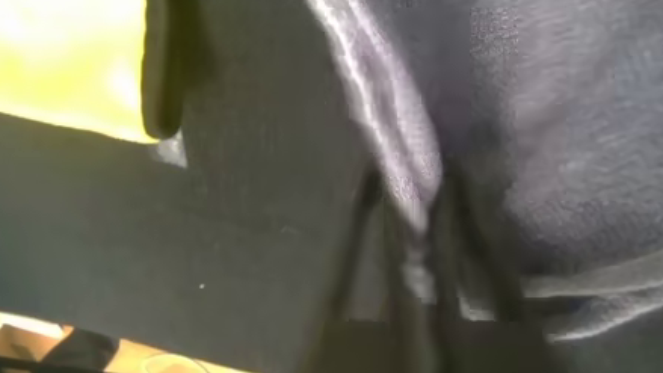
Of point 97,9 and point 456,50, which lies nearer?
point 456,50

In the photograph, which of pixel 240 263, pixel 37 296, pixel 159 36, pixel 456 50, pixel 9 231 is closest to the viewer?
pixel 456 50

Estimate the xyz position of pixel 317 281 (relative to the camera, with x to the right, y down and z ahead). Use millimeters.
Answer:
(-6, 47, 242)

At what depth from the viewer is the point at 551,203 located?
0.555 feet

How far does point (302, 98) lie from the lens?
0.18 metres

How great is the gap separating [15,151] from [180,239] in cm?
9.2

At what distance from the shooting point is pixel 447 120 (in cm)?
16.5

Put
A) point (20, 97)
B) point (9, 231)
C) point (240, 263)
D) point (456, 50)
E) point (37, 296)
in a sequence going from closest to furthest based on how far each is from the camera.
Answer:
point (456, 50) < point (20, 97) < point (240, 263) < point (9, 231) < point (37, 296)

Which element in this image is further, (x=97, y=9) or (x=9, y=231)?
(x=9, y=231)

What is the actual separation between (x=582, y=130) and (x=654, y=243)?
52 millimetres

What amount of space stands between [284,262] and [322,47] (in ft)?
0.37

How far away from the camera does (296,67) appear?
17.5 centimetres

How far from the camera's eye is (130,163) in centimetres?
23.3

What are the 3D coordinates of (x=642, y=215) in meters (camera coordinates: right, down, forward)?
(0.107, 0.010, 0.160)

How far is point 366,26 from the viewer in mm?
154

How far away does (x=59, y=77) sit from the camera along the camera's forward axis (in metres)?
0.20

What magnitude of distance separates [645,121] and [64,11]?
200 millimetres

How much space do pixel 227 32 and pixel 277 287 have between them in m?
0.13

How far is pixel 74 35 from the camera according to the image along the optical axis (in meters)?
0.18

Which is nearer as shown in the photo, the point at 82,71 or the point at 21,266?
the point at 82,71

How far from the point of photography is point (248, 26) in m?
0.17

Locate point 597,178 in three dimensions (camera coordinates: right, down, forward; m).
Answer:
(0.090, -0.003, 0.159)

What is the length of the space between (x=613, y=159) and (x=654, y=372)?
0.363 feet
